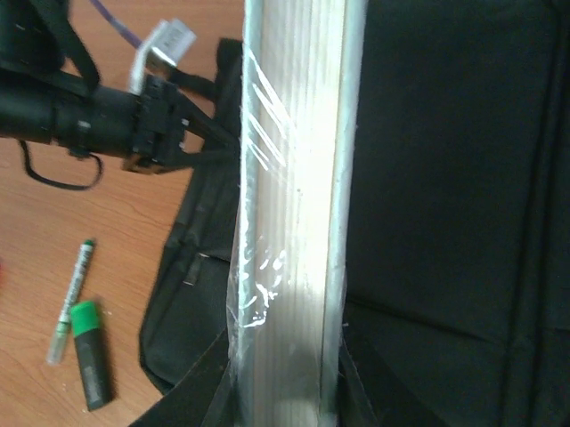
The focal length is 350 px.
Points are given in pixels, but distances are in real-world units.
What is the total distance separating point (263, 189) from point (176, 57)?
0.29 metres

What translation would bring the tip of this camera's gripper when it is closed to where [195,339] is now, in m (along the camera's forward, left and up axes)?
(0.198, 0.077, -0.073)

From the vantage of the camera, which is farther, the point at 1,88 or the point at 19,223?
the point at 19,223

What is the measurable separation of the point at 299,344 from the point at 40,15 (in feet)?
0.82

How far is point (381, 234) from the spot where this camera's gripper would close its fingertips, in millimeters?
217

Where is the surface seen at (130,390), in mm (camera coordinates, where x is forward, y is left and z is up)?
(334, 150, -172)

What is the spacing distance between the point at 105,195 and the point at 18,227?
13.3 cm

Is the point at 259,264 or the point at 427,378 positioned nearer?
the point at 259,264

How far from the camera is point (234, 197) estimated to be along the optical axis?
32.3cm

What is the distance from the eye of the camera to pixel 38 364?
0.37 meters

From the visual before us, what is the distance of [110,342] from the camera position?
35.8cm

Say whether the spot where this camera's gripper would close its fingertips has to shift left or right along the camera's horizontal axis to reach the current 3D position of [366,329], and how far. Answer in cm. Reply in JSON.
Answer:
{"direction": "right", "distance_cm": 6.5}

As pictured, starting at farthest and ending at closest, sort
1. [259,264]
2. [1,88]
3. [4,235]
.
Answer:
[4,235]
[1,88]
[259,264]

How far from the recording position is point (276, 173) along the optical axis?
61 millimetres

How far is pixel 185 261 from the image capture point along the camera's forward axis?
0.32 metres

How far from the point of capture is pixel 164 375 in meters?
0.29

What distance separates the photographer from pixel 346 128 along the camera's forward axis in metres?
0.06

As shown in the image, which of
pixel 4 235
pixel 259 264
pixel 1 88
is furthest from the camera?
pixel 4 235

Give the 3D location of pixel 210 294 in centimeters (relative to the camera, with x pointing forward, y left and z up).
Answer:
(30.2, 6.5, -7.0)

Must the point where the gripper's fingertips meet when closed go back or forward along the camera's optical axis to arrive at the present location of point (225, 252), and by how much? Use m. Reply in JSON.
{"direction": "forward", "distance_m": 0.212}

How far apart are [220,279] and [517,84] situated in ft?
1.01

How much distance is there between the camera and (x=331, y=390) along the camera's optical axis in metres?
0.07

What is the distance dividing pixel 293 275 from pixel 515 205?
280 millimetres

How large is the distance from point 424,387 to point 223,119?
0.30 m

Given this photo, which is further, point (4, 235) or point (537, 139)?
point (4, 235)

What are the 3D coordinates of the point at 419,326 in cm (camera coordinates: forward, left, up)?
(27.4, -10.5, -9.0)

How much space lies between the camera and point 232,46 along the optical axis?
41.3 cm
